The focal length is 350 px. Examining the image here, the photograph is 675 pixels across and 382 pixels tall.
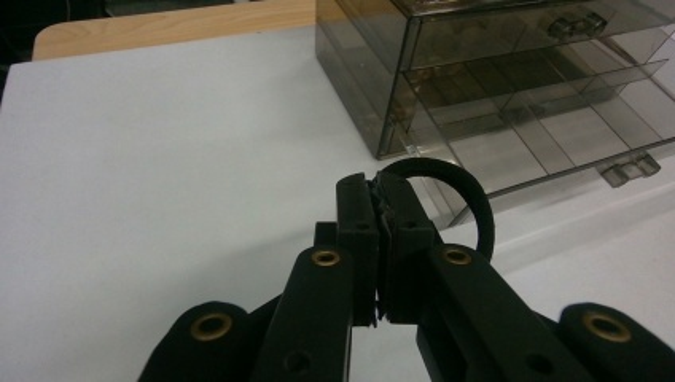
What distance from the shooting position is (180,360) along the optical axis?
51mm

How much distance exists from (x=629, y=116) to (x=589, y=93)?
0.246ft

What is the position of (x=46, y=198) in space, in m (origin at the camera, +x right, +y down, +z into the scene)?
(-0.180, 0.004, 0.212)

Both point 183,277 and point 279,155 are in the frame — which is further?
point 279,155

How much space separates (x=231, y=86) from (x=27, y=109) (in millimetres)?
147

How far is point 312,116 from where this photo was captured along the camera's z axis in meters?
0.267

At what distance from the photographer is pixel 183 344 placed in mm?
54

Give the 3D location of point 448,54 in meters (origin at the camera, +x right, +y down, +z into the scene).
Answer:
(0.061, -0.075, 0.190)

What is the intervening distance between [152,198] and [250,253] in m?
0.076

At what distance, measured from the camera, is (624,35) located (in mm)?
255

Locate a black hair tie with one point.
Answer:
[465, 198]

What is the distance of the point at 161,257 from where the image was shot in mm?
195

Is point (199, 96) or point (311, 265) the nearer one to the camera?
point (311, 265)

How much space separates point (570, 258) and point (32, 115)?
38.1 centimetres

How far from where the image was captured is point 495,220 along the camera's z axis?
0.735 feet

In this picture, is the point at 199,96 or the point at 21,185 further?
the point at 199,96

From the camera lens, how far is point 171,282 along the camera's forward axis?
0.614 feet

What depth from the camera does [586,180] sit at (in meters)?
0.249
